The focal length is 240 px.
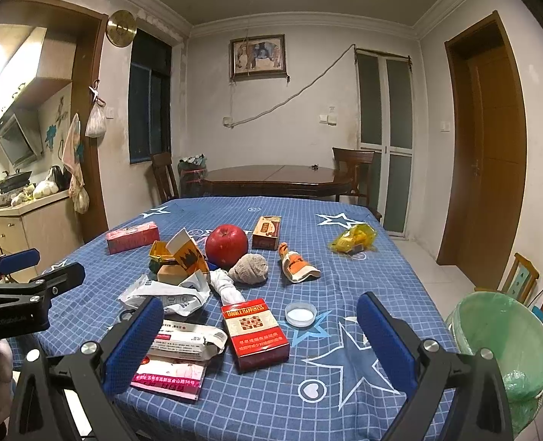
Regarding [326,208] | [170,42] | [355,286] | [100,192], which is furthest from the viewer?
[170,42]

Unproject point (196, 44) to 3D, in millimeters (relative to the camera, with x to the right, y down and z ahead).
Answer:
(-867, -2152, 2133)

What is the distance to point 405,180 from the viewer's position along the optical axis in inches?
90.45

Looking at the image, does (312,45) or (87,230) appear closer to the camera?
(87,230)

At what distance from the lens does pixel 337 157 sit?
7.201ft

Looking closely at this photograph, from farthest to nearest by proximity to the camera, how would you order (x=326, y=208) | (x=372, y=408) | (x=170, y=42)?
1. (x=170, y=42)
2. (x=326, y=208)
3. (x=372, y=408)

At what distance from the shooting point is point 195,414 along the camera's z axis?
5.81 inches

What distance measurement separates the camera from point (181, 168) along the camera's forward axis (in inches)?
94.48

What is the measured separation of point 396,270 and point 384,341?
14.86 inches

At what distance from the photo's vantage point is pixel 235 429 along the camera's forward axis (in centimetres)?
13.8

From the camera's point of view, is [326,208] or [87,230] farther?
[87,230]

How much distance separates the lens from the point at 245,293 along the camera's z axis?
1.126ft

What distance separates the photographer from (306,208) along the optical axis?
0.794 meters

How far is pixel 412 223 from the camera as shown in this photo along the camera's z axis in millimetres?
2351

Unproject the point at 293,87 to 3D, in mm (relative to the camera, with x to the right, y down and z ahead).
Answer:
(241, -1399, 2166)

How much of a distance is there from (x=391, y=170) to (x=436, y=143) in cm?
62.9

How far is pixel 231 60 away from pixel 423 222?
9.129ft

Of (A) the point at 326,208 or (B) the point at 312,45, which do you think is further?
(B) the point at 312,45

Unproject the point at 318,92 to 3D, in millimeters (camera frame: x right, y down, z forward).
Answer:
(502, -1336, 2142)

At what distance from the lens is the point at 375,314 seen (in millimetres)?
88

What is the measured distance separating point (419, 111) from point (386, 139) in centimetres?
55.4

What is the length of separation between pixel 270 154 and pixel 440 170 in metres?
1.792

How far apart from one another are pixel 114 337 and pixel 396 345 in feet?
0.345
